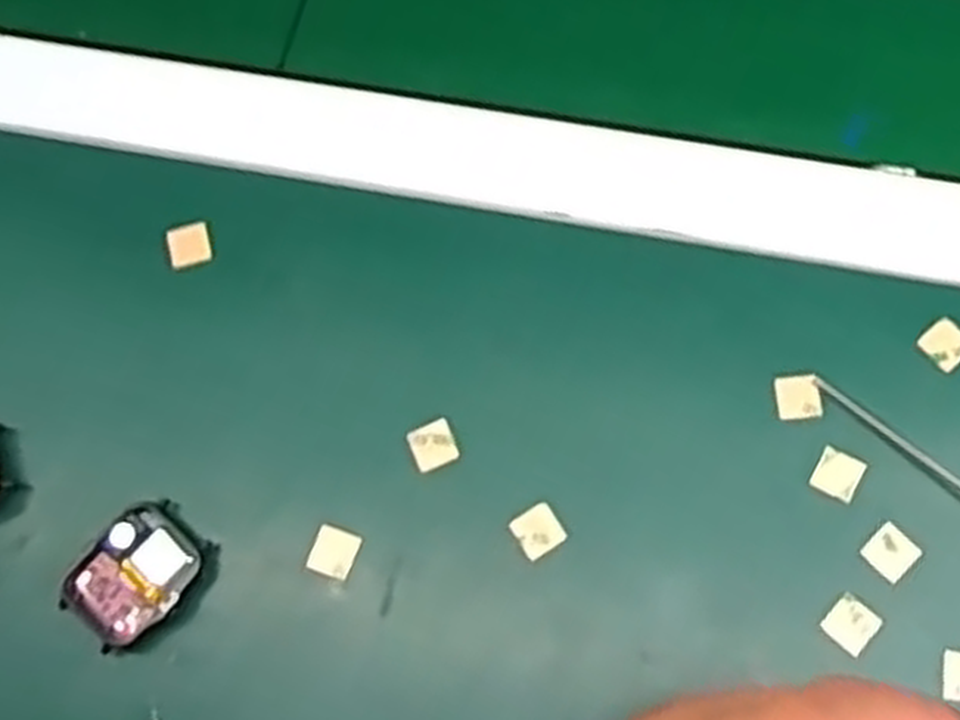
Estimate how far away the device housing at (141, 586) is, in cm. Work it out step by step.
Edge pixels: (59, 608), (169, 504)
Real span ≈ 5.3 cm
Apparent span = sqrt((169 - 59)^2 + (608 - 504)^2) = 151 px
Focal length ≈ 1120 px
Depth = focal length * real span / apparent span = 1120 * 5.3 / 151 = 39.3 cm
